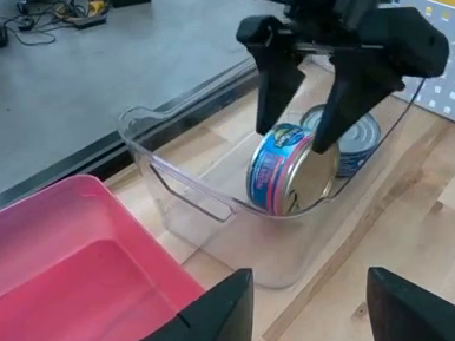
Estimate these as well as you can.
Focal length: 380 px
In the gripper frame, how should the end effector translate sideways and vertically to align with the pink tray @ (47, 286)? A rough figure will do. Left by 20 cm; down by 10 cm
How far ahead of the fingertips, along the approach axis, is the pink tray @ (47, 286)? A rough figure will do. 17 cm
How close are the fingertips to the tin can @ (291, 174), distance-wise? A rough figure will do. 17 cm
